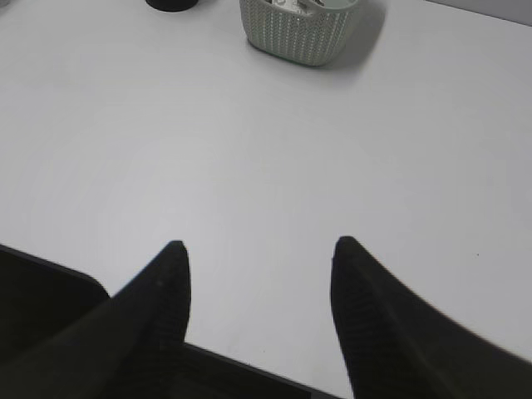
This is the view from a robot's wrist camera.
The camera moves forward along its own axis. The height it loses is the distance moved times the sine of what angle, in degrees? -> 57
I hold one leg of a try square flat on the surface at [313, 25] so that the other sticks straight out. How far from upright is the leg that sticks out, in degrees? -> 84
